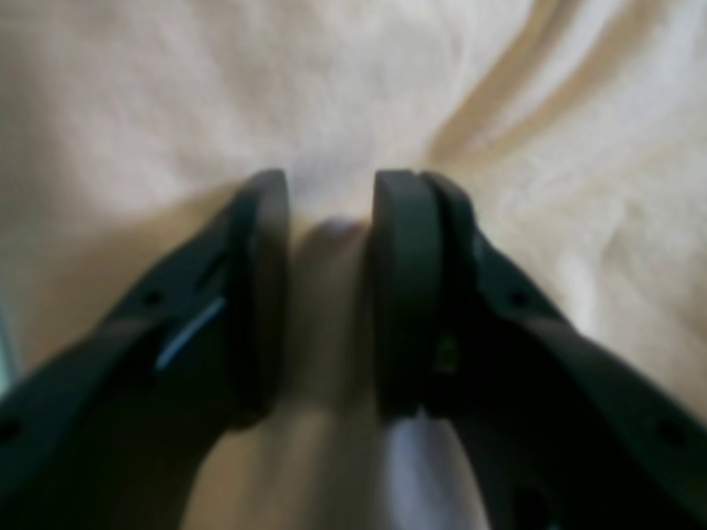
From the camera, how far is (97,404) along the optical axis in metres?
0.063

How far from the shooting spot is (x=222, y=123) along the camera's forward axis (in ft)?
0.389

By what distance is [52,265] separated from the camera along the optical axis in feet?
0.347

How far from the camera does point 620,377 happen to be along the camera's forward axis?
0.069 m

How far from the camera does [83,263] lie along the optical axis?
0.107 metres

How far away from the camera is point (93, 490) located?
63 millimetres

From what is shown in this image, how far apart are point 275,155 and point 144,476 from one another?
0.070 metres

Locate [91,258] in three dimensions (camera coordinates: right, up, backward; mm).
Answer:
(-49, 1, -107)

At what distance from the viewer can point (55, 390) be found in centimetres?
6.3

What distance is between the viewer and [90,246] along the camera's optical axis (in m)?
0.107

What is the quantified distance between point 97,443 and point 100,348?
1.2 centimetres

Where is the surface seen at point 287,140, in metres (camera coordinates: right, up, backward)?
(-0.014, 0.027, -0.123)

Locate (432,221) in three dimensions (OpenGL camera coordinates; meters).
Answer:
(0.012, 0.007, -0.091)

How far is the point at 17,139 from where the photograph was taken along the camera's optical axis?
0.106 m
